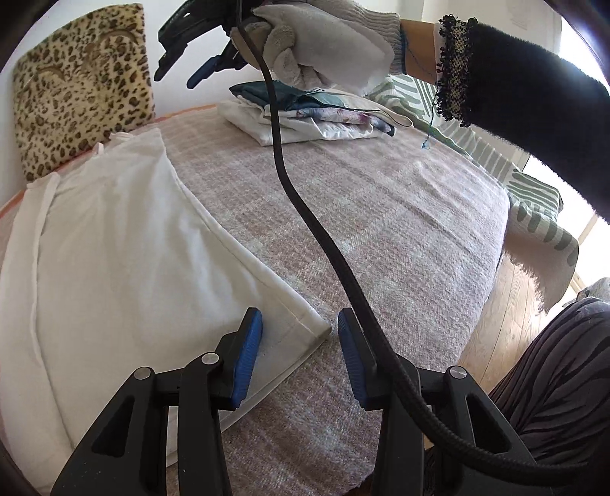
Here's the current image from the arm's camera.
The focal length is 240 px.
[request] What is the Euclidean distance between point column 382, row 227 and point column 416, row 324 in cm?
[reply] 8.9cm.
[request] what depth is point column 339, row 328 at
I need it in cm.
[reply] 11.4cm.
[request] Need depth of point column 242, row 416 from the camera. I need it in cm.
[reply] 9.0cm.
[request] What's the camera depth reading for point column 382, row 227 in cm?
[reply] 19.0cm.
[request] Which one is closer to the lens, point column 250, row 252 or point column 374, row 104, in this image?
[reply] Point column 250, row 252.
